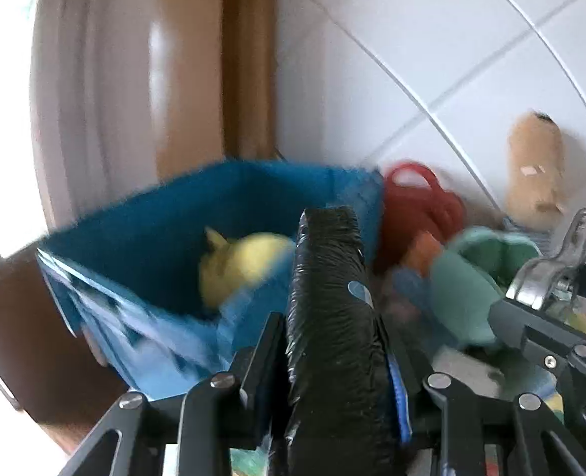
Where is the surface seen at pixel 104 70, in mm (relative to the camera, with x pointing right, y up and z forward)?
(-903, 770, 1091)

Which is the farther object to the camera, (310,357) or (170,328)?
(170,328)

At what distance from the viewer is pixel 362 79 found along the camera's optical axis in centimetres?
74.7

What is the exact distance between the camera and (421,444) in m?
0.06

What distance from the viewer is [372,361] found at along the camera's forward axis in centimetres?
9.0

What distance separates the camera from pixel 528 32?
1.607 ft

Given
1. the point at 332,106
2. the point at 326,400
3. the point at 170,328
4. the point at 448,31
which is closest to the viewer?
the point at 326,400

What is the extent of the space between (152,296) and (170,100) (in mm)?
605

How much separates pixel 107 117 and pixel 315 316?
60.26 inches

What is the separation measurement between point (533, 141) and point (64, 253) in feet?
3.11

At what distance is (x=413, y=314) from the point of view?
0.52 metres

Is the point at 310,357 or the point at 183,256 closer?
the point at 310,357

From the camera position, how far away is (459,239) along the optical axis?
20.07 inches

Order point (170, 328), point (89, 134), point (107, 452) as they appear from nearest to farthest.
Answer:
point (107, 452) < point (170, 328) < point (89, 134)

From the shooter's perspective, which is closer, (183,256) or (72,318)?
(72,318)

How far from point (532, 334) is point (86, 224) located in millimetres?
565

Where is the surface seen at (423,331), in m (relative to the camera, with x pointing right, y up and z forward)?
(0.220, -0.161, 0.475)

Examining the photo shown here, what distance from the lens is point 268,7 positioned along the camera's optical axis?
678 mm

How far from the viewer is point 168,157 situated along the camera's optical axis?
92.6 centimetres

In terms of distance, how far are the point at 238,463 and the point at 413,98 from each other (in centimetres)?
86.8

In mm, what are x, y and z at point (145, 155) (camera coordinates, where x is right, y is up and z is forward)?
(-642, 350, 1194)

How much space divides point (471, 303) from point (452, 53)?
2.085ft

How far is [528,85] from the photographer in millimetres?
554
